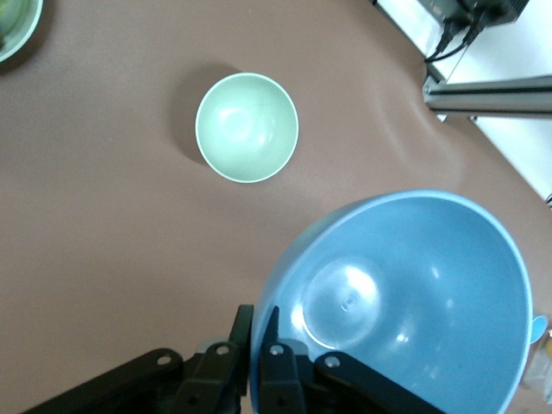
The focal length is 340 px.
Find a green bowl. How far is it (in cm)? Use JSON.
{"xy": [246, 121], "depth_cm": 46.2}
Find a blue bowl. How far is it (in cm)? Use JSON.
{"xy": [409, 280], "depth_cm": 19.5}
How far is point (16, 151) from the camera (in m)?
0.379
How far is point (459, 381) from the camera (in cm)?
17.5
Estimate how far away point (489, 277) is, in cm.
16.8
